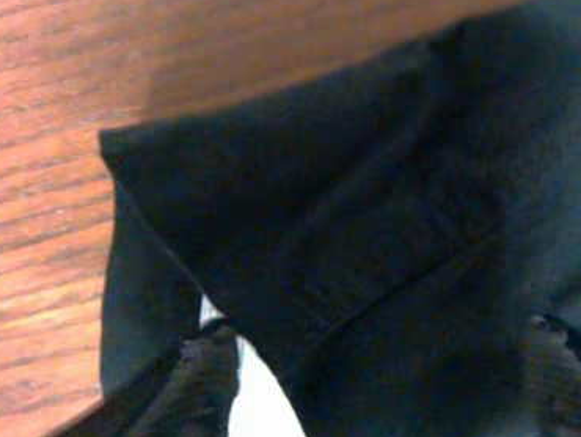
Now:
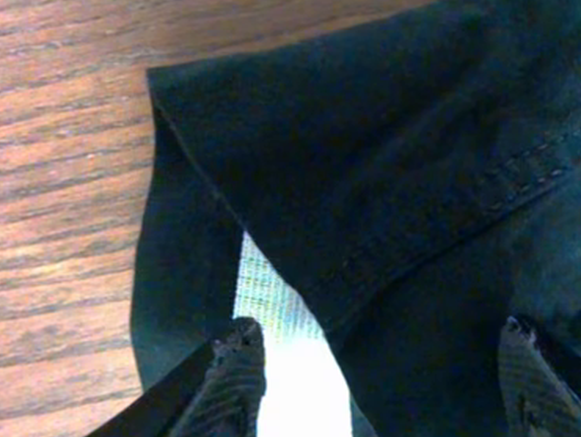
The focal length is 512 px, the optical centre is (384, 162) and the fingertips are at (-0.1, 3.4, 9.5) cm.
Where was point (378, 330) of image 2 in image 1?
[329, 374]
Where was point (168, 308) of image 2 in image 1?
[135, 356]
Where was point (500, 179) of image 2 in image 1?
[440, 222]
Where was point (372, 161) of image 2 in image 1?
[316, 211]
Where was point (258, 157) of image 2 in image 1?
[206, 214]
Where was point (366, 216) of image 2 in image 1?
[312, 264]
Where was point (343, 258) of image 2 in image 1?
[292, 307]
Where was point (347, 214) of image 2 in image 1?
[294, 264]
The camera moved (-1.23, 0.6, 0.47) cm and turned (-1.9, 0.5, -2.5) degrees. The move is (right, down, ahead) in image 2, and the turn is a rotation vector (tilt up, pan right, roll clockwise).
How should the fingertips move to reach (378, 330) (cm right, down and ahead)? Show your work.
In image 1: (329, 374)
Lens distortion: small
Without the rotation = (329, 374) rotated by (1.9, -0.5, 2.5) degrees = (316, 352)
Disparity in x = 316 - 378 = -62 px
Pixels from centre = 316 - 384 = -68 px
Depth = (focal length * move right - pixels from centre * move ahead) / disparity = (512 * (-1.23) - (-68) * 0.47) / (-62) = (-629.76 - (-31.96)) / (-62) = -597.8 / (-62) = 9.6 cm
Right of the camera = (x - centre x) * depth / focal length = (378 - 384) * 9.6 / 512 = -0.1 cm
Down from the camera = (y - centre y) * depth / focal length = (330 - 162) * 9.6 / 512 = 3.1 cm
Offset = (right, down, depth) - fingertips = (-0.1, 3.1, 9.6) - (-0.1, 3.4, 9.5) = (0.0, -0.3, 0.1) cm
Between the fingers? yes
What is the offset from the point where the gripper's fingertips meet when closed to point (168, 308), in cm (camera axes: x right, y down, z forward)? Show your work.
In image 1: (135, 356)
Lens distortion: small
Without the rotation = (135, 356) rotated by (1.9, -0.5, 2.5) degrees = (125, 327)
Disparity in x = 125 - 168 = -43 px
Pixels from centre = 125 - 384 = -259 px
Depth = (focal length * move right - pixels from centre * move ahead) / disparity = (512 * (-1.23) - (-259) * 0.47) / (-43) = (-629.76 - (-121.73)) / (-43) = -508.03 / (-43) = 11.8 cm
Right of the camera = (x - centre x) * depth / focal length = (168 - 384) * 11.8 / 512 = -5.0 cm
Down from the camera = (y - centre y) * depth / focal length = (308 - 162) * 11.8 / 512 = 3.4 cm
Offset = (right, down, depth) - fingertips = (-5.0, 3.4, 11.8) - (-0.1, 3.4, 9.5) = (-4.9, 0.0, 2.3) cm
Between the fingers? no
